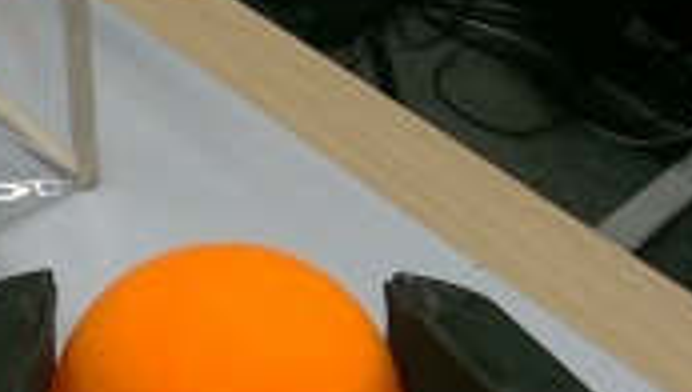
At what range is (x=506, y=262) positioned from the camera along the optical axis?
1.413ft

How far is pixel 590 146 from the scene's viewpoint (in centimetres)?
170.6

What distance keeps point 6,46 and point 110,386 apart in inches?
14.87

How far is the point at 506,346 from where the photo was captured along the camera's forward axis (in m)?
0.088

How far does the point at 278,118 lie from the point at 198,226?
122mm

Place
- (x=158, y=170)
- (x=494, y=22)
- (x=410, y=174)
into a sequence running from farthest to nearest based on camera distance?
1. (x=494, y=22)
2. (x=410, y=174)
3. (x=158, y=170)

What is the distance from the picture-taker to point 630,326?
1.378 feet

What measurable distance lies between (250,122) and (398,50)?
1.395 metres

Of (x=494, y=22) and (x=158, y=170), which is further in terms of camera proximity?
(x=494, y=22)

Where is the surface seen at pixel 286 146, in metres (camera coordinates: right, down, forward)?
(-0.030, -0.023, 0.419)

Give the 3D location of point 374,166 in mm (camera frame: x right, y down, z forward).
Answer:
(12, -15, 459)

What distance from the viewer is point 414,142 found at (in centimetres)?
48.5

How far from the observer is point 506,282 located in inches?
16.50

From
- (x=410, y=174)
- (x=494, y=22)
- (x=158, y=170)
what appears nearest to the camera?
(x=158, y=170)

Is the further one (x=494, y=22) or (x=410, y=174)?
(x=494, y=22)

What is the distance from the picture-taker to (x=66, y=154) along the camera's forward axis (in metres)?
0.365

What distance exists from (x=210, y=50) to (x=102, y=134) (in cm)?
12.8

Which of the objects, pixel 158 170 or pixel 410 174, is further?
pixel 410 174

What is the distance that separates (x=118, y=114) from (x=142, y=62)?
0.047 metres

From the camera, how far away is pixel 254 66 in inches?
19.73

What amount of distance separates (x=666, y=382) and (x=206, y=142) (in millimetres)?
224

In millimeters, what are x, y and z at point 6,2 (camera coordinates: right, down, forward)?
(-180, -105, 448)

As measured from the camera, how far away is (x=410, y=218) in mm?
402
